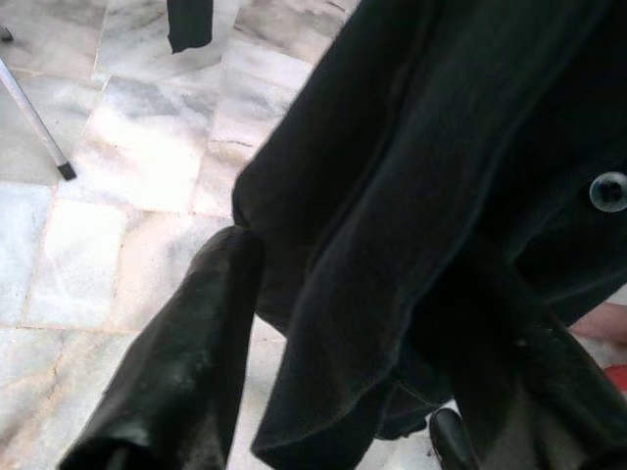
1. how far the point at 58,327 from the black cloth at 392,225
77.4 centimeters
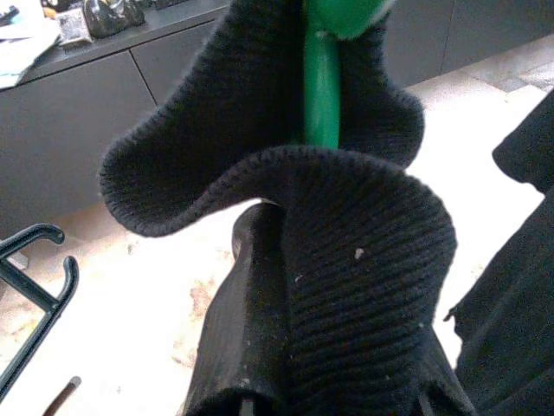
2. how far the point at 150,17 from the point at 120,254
63.8 centimeters
